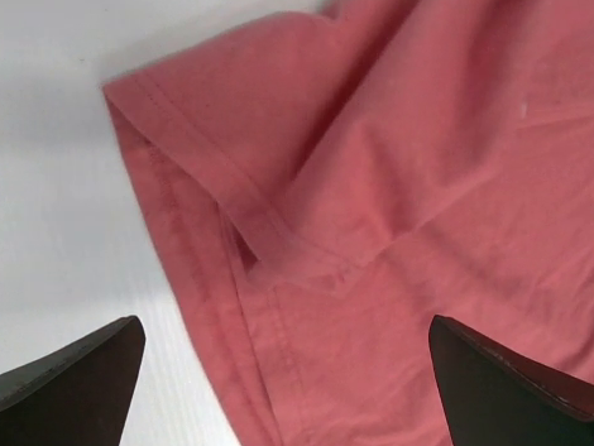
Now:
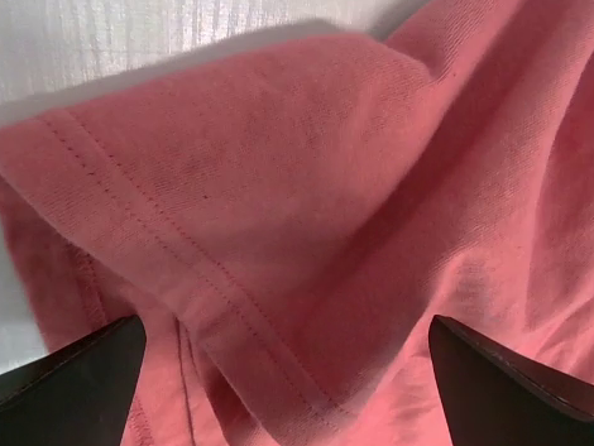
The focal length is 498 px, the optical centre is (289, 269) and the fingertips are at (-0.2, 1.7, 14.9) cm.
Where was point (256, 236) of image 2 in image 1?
[248, 136]
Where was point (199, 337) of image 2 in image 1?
[225, 210]
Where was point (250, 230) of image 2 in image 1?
[240, 130]
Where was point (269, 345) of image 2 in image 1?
[262, 207]
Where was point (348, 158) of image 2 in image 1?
[292, 80]
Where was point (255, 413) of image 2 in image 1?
[262, 258]
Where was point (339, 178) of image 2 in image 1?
[289, 93]
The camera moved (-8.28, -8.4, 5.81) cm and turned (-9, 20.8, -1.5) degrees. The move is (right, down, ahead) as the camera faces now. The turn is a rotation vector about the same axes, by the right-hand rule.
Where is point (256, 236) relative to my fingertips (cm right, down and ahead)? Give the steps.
In image 1: (248, 136)
Lens distortion: small
Corrected for the turn = (248, 136) rotated by (9, -20.8, 1.5) degrees = (47, 23)
Disparity in y = 23 - 236 = -213 px
Pixels from centre = 23 - 269 = -246 px
Depth = (focal length * move down - pixels from centre * move ahead) / disparity = (498 * (-8.4) - (-246) * 5.81) / (-213) = (-4183.2 - (-1429.26)) / (-213) = -2753.94 / (-213) = 12.9 cm
Right of the camera = (x - centre x) * depth / focal length = (256 - 289) * 12.9 / 498 = -0.9 cm
Down from the camera = (y - centre y) * depth / focal length = (236 - 269) * 12.9 / 498 = -0.9 cm
From the fingertips = (right, down, depth) - fingertips = (-0.9, -0.9, 12.9) - (-0.2, 1.7, 14.9) = (-0.7, -2.6, -2.0) cm
Between the fingers? no
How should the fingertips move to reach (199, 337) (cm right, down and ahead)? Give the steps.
In image 1: (225, 210)
Lens distortion: small
Corrected for the turn = (225, 210) rotated by (9, -20.8, 1.5) degrees = (19, 110)
Disparity in y = 110 - 337 = -227 px
Pixels from centre = 110 - 269 = -159 px
Depth = (focal length * move down - pixels from centre * move ahead) / disparity = (498 * (-8.4) - (-159) * 5.81) / (-227) = (-4183.2 - (-923.79)) / (-227) = -3259.41 / (-227) = 14.4 cm
Right of the camera = (x - centre x) * depth / focal length = (199 - 289) * 14.4 / 498 = -2.6 cm
Down from the camera = (y - centre y) * depth / focal length = (337 - 269) * 14.4 / 498 = 2.0 cm
From the fingertips = (right, down, depth) - fingertips = (-2.6, 2.0, 14.4) - (-0.2, 1.7, 14.9) = (-2.4, 0.3, -0.5) cm
Between the fingers? maybe
